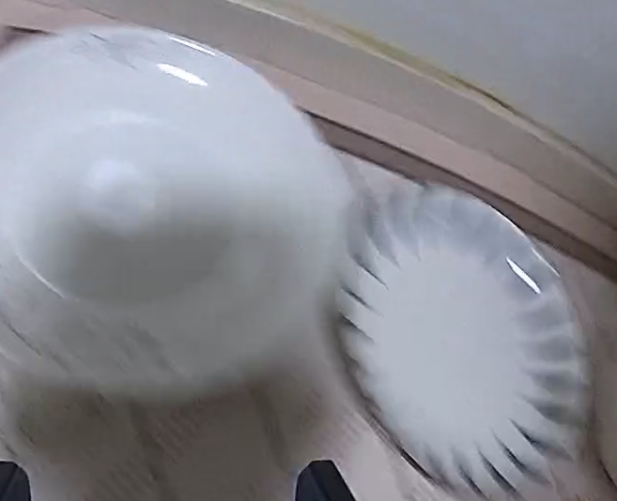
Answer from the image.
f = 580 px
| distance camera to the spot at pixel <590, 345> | 40cm |
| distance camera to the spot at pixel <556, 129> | 43cm |
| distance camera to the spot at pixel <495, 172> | 44cm |
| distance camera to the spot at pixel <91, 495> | 21cm |
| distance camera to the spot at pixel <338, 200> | 32cm |
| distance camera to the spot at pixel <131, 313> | 26cm |
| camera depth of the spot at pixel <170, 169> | 31cm |
